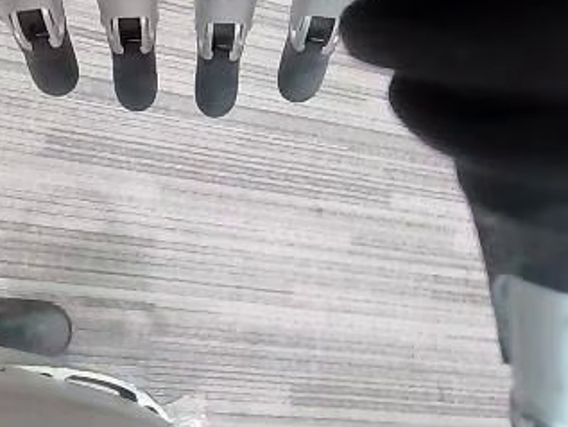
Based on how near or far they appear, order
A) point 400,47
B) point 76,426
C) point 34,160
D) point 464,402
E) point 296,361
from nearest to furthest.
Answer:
point 400,47 < point 76,426 < point 34,160 < point 296,361 < point 464,402

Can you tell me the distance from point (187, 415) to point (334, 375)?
18.9 centimetres

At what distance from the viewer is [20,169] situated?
0.545 metres

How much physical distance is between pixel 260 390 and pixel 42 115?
39.9 centimetres

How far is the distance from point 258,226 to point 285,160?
89 mm

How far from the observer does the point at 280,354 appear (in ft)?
2.147

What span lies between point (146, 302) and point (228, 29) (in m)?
0.482

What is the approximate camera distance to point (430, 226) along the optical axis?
2.478 ft

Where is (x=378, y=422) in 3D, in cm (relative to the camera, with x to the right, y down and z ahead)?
(11.7, 26.2, 70.4)

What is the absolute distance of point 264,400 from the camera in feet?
2.111

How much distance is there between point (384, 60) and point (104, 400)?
0.131 metres

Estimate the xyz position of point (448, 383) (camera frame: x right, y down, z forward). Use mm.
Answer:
(211, 221, 748)

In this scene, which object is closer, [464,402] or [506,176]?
[506,176]

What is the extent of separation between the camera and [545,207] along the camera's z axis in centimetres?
7.3

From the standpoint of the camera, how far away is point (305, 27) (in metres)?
0.150

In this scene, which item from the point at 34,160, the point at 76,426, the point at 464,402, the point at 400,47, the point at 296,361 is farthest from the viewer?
the point at 464,402

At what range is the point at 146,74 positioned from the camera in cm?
17.0

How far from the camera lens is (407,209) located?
2.438 ft

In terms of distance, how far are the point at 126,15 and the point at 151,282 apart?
481 mm

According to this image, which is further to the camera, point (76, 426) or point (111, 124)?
point (111, 124)

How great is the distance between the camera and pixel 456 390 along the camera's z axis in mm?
751

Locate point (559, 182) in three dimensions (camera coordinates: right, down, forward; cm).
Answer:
(3.2, -0.3, 7.0)

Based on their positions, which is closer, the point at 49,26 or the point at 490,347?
the point at 49,26
